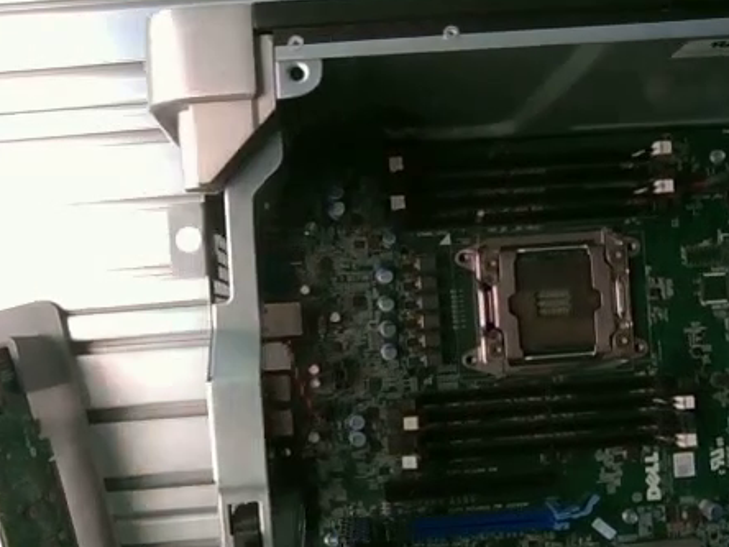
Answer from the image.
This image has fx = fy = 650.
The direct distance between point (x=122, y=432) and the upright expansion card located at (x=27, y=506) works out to 71 millimeters.
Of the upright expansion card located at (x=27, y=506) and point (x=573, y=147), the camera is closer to the upright expansion card located at (x=27, y=506).
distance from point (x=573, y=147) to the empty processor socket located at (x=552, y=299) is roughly 85 millimeters
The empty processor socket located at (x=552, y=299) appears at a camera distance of 359 millimeters.
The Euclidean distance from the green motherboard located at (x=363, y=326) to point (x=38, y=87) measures 232 millimeters.
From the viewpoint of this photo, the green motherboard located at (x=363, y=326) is 354 millimeters away.
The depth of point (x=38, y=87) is 368 millimeters.
